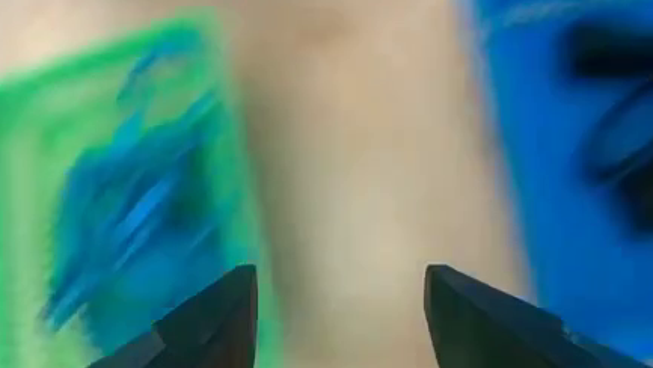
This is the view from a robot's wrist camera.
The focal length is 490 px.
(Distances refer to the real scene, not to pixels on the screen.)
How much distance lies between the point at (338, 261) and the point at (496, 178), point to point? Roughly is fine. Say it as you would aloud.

three inches

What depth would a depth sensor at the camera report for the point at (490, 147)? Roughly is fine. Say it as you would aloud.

nine inches

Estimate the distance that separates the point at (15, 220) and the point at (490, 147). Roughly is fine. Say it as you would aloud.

nine inches

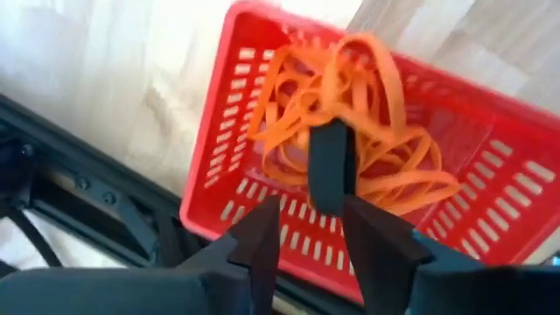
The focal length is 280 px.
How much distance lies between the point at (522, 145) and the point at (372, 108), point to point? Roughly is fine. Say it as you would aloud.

three inches

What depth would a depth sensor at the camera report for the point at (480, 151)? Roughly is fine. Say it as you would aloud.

six inches

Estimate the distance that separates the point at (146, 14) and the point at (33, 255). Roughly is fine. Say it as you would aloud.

ten inches

